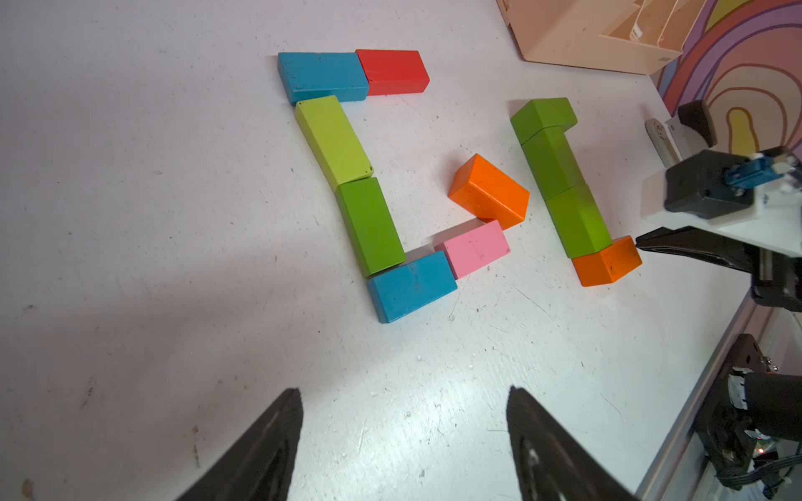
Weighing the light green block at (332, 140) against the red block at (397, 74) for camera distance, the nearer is the light green block.
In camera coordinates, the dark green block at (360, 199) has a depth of 8 inches.
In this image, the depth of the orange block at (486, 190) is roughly 9 inches.
